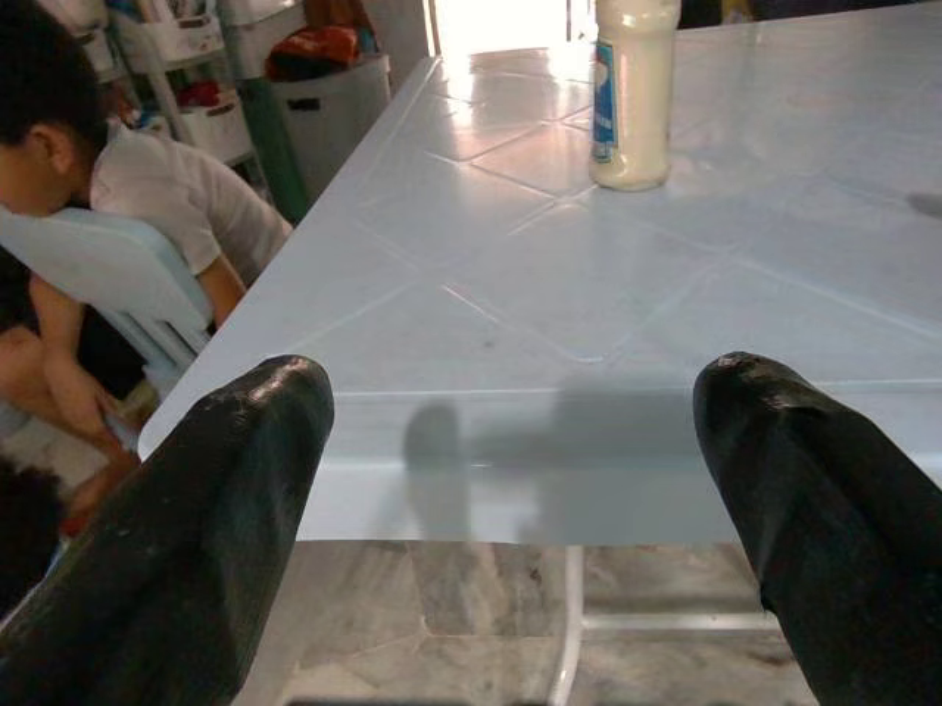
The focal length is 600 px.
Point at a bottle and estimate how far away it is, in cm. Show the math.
Pixel: (633, 88)
Opposite edges: (591, 93), (672, 96)
Size in pixels = √((672 - 591)² + (96 - 93)²) = 81 px
True size ≈ 4.4 cm
Distance = focal length × true size / size in pixels = 600 × 4.4 / 81 = 32.6 cm
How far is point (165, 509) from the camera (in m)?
0.061
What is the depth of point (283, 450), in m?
0.081
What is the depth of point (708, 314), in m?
0.249
